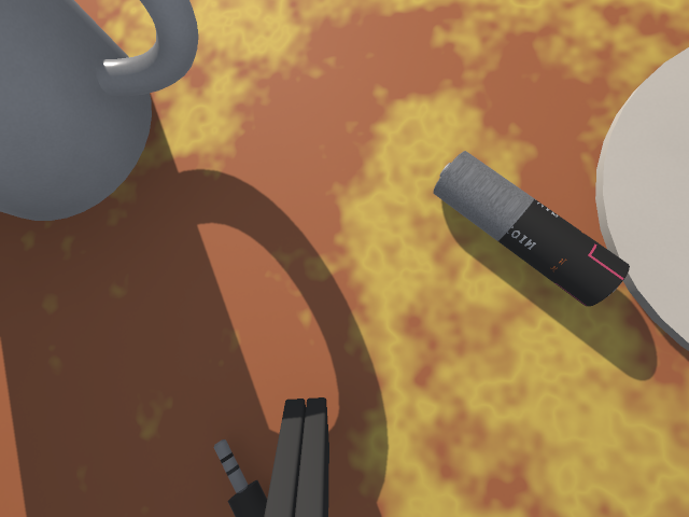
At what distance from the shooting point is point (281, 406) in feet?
0.364

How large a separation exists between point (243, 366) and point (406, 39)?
0.115 m

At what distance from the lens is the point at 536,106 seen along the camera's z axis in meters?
0.118

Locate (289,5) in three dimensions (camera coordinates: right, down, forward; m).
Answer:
(-0.019, -0.088, 0.136)

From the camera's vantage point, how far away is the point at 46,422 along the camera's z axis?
0.390ft

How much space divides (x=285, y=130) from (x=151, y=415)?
0.316ft

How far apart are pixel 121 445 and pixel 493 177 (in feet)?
0.426

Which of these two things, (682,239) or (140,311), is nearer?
(682,239)

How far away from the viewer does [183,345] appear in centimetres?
11.8

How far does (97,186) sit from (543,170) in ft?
0.451

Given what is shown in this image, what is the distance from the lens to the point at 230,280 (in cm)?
12.0

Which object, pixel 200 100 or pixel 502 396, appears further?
pixel 200 100

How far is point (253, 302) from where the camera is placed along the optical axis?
0.386 ft

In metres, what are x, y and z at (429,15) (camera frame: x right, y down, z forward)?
(0.028, -0.080, 0.128)

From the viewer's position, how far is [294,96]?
129 mm

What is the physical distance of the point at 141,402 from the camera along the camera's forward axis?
11.6 centimetres
